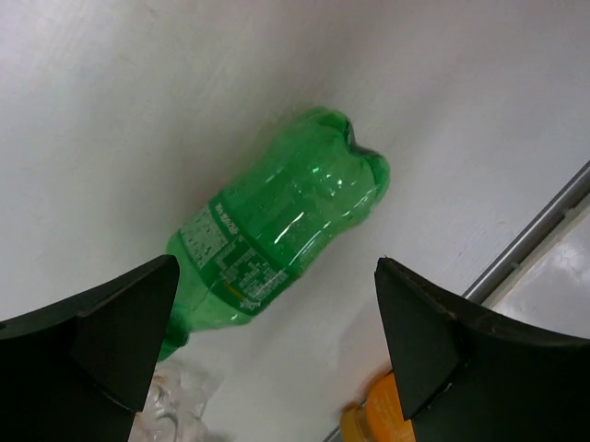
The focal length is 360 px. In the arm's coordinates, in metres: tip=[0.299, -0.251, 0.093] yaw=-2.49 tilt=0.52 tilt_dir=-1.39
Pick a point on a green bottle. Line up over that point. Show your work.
Green bottle: at (277, 231)
Going straight down, the gripper lands at: (267, 248)
Gap right in the picture ≈ 0.005 m
Gap up in the picture ≈ 0.007 m
Picture right, in the arm's axes = (cos(yaw), sin(yaw)) = (cos(-2.49), sin(-2.49)) = (-0.795, -0.606)
Picture up, in the arm's axes = (-sin(yaw), cos(yaw)) = (0.606, -0.795)
Move = gap right × picture right + gap up × picture up = 0.005 × (-0.795, -0.606) + 0.007 × (0.606, -0.795) = (0.000, -0.009) m
Goal = tip + move = (0.299, -0.251) + (0.000, -0.009) = (0.299, -0.260) m
Length of the move = √(0.000² + (-0.009)²) = 0.009 m
Already lined up (within 0.02 m)? 0.009 < 0.02, so yes
